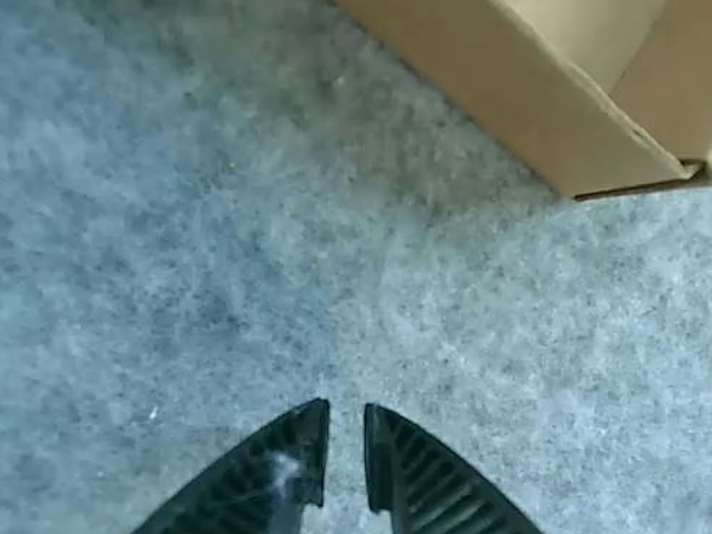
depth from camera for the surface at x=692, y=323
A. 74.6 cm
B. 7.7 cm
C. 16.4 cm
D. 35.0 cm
C
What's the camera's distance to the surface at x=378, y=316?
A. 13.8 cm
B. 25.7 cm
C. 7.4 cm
A
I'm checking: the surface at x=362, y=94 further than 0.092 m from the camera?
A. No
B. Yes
B
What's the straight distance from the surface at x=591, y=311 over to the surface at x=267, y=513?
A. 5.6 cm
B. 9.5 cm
B
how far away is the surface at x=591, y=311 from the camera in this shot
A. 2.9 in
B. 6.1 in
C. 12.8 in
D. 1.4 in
B
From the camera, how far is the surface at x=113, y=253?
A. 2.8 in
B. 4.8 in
B
